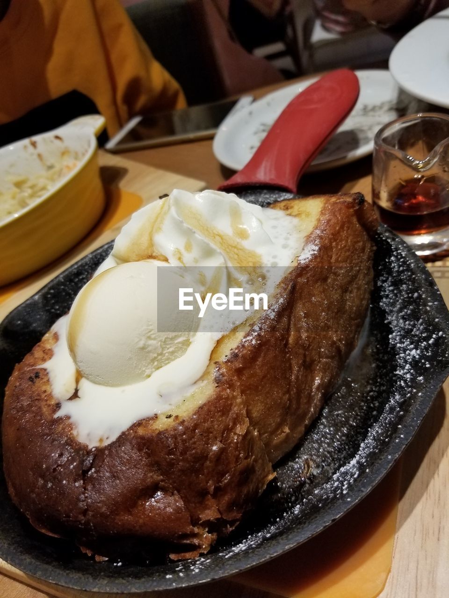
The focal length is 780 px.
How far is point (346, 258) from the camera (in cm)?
39.4
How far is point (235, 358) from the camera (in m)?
0.340
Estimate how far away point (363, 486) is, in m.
0.321
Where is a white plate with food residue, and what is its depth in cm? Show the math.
Location: (339, 146)
Endpoints: (213, 145), (409, 103)
Size in the image = sqrt((409 - 213)^2 + (145 - 103)^2) = 200 px
Real size ≈ 16.0 cm
Distance = focal length * real size / size in the image = 780 * 16.0 / 200 = 62.4 cm
